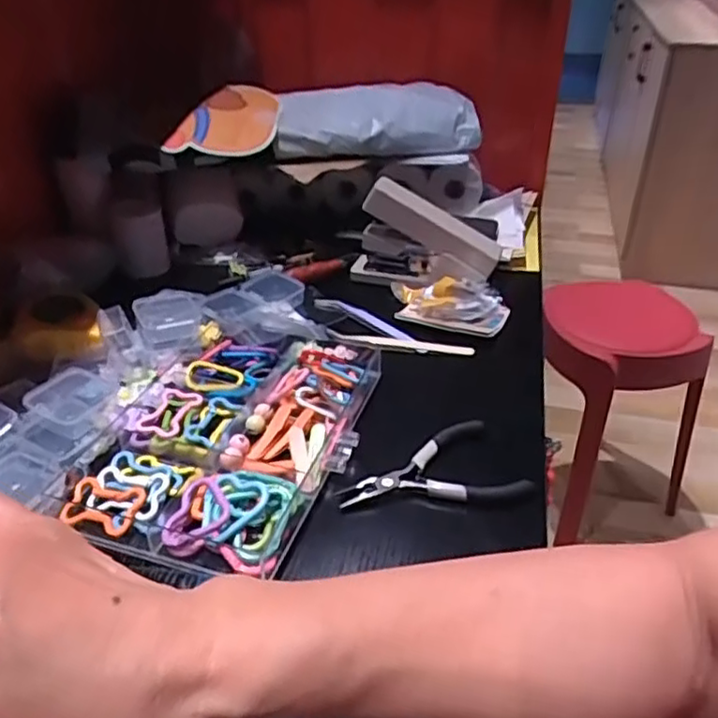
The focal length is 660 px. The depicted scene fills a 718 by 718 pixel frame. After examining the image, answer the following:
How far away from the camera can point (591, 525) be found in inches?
51.84

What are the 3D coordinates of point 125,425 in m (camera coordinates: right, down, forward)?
(-0.157, 0.044, 0.445)

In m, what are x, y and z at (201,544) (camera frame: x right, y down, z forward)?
(-0.086, 0.101, 0.362)

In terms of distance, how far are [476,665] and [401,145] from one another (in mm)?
512

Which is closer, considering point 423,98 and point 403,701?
point 403,701

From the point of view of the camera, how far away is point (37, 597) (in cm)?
21.3

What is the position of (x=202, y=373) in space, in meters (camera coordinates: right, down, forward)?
(-0.114, 0.011, 0.484)

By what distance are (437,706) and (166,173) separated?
529 millimetres

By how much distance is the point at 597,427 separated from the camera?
114.8 cm

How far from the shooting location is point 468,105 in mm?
666

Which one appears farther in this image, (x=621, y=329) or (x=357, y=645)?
(x=621, y=329)

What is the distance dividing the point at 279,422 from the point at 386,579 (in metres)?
0.191

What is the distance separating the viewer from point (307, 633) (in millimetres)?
240

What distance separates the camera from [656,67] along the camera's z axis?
70.03 inches

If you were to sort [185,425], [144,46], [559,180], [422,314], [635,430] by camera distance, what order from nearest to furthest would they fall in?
[185,425], [422,314], [144,46], [635,430], [559,180]

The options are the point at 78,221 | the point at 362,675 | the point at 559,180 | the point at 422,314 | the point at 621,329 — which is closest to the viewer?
the point at 362,675

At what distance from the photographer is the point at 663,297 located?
1.138 m

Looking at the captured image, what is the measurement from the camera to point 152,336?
50.7 cm

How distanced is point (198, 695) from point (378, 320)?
0.370 metres

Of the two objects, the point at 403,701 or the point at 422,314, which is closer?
the point at 403,701

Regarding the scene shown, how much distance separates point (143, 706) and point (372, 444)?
1.460 ft

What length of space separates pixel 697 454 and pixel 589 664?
134.6 centimetres

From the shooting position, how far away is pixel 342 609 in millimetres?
253
